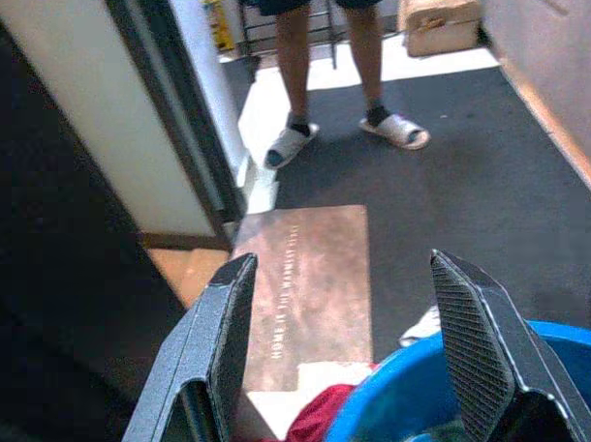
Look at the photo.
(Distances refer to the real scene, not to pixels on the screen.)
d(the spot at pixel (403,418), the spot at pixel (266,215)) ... 90 centimetres
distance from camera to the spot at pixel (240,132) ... 123 centimetres
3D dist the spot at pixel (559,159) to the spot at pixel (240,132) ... 93 centimetres
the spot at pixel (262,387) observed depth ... 83 centimetres
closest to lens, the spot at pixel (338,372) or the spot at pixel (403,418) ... the spot at pixel (403,418)
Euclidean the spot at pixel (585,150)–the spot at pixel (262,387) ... 103 centimetres
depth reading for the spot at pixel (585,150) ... 106 centimetres
